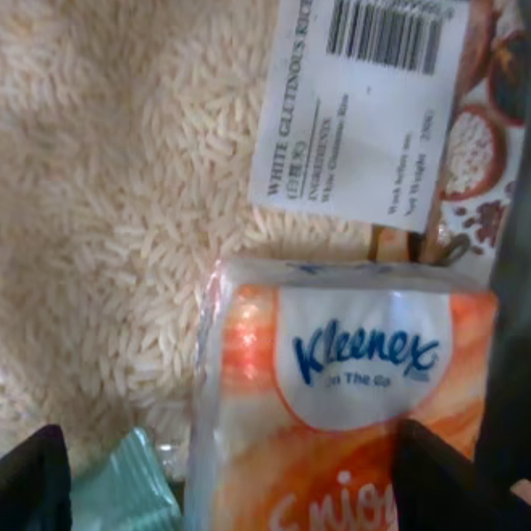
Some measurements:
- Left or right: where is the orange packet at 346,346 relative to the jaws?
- Right
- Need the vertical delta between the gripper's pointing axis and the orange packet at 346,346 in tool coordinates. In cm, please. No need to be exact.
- 2 centimetres up
